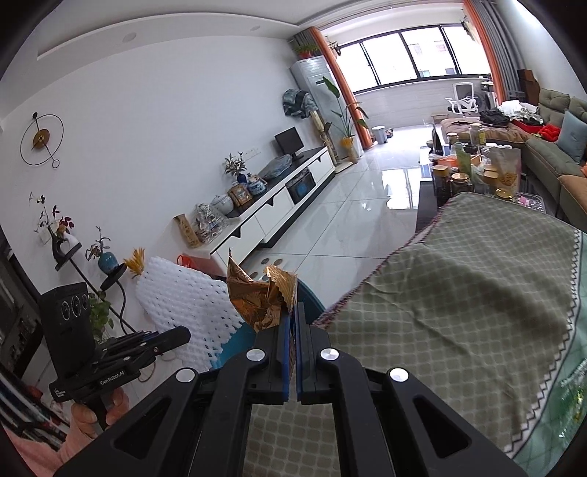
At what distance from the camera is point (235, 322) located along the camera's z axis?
197mm

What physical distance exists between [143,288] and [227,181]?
6.277 feet

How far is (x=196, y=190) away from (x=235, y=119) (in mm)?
895

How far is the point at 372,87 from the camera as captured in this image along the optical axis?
3.42 m

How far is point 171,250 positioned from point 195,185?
574 millimetres

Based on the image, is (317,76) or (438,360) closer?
(438,360)

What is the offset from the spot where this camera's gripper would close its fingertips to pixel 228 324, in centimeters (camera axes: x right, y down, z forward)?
(-5.8, 3.0, 6.7)

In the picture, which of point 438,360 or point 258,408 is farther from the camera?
point 258,408

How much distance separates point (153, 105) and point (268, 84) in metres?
1.56

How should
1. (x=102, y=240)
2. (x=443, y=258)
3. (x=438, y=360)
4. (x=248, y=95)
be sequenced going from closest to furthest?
1. (x=438, y=360)
2. (x=443, y=258)
3. (x=102, y=240)
4. (x=248, y=95)

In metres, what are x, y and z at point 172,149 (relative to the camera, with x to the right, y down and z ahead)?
(-0.946, -0.838, 1.503)

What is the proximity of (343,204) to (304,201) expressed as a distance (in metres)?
0.40

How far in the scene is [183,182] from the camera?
160.8cm

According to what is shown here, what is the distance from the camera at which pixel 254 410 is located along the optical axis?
0.530 feet

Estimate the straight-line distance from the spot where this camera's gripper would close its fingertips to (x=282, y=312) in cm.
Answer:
2.1

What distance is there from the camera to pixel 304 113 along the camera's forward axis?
259.4 cm

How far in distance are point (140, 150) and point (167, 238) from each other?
0.73 metres

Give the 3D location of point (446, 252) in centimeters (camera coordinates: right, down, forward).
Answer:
(16.8, 0.0, 20.0)

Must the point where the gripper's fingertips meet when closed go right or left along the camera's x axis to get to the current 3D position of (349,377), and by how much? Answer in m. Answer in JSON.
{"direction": "right", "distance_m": 0.018}

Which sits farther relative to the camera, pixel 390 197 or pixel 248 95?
pixel 248 95

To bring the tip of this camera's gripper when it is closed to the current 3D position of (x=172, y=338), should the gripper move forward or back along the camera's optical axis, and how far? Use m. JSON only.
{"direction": "forward", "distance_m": 0.052}

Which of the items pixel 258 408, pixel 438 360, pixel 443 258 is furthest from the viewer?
pixel 443 258

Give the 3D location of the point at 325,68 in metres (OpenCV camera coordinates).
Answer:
(0.505, -2.633, 2.378)

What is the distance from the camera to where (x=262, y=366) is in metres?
0.07

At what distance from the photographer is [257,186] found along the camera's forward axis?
1.90 meters

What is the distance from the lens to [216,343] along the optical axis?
193 mm

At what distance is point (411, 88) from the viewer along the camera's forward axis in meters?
2.98
